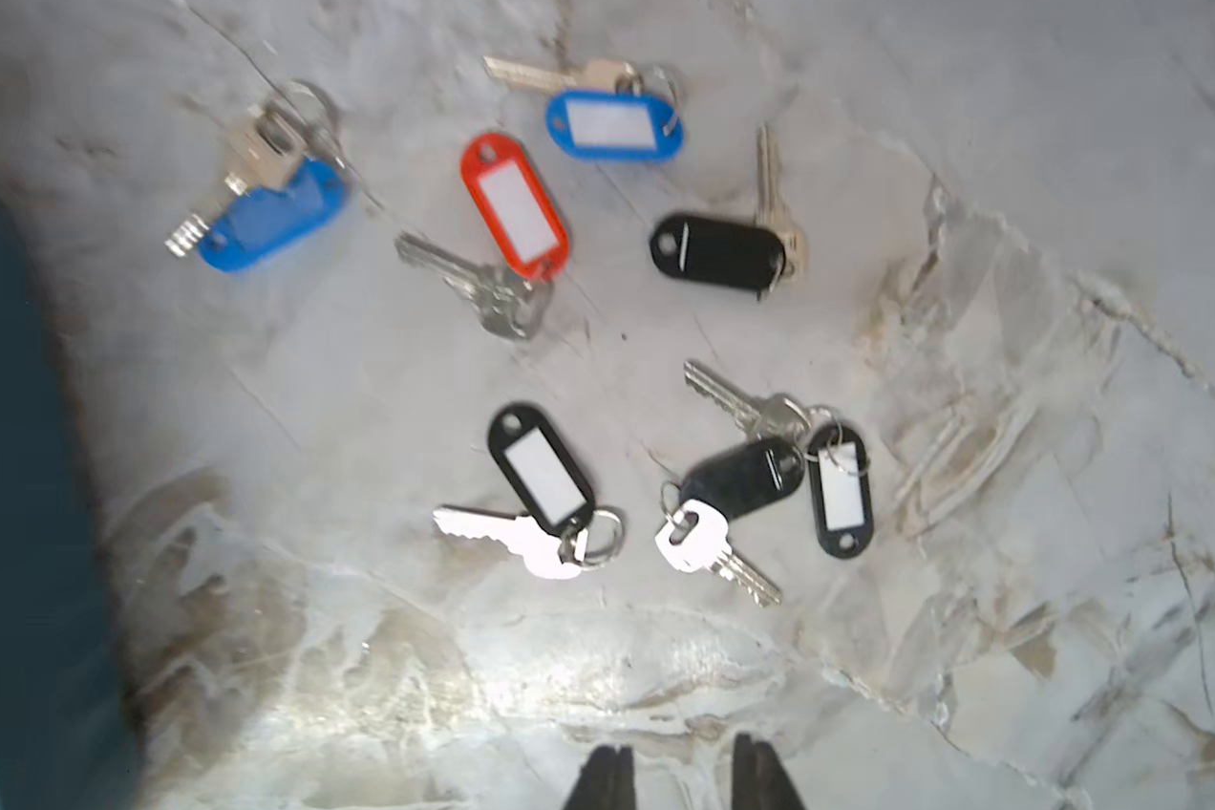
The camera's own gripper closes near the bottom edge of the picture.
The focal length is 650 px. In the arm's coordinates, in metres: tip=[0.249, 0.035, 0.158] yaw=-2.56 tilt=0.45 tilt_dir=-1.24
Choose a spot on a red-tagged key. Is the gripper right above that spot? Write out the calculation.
Red-tagged key: at (510, 197)
Going straight down, the gripper lands at: (689, 780)
Error right in the image ≈ -0.046 m
Error up in the image ≈ 0.114 m
Image right, in the arm's axes = (cos(yaw), sin(yaw)) = (cos(-2.56), sin(-2.56)) = (-0.836, -0.549)
Image up, in the arm's axes = (-sin(yaw), cos(yaw)) = (0.549, -0.836)
Move = error right * image right + error up * image up = -0.046 * (-0.836, -0.549) + 0.114 * (0.549, -0.836) = (0.101, -0.070) m
Goal = tip + move = (0.249, 0.035) + (0.101, -0.070) = (0.350, -0.035) m
Length of the move = sqrt(0.101^2 + (-0.070)^2) = 0.123 m
Lined up (within 0.02 m)? 0.123 >= 0.02, so no
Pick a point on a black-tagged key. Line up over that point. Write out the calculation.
Black-tagged key: at (529, 452)
Going straight down, the gripper lands at: (689, 780)
Error right in the image ≈ -0.040 m
Error up in the image ≈ 0.034 m
Image right, in the arm's axes = (cos(yaw), sin(yaw)) = (cos(-2.56), sin(-2.56)) = (-0.836, -0.549)
Image up, in the arm's axes = (-sin(yaw), cos(yaw)) = (0.549, -0.836)
Move = error right * image right + error up * image up = -0.040 * (-0.836, -0.549) + 0.034 * (0.549, -0.836) = (0.052, -0.006) m
Goal = tip + move = (0.249, 0.035) + (0.052, -0.006) = (0.301, 0.029) m
Length of the move = sqrt(0.052^2 + (-0.006)^2) = 0.052 m
Lined up before the move (within 0.02 m)? 0.052 >= 0.02, so no
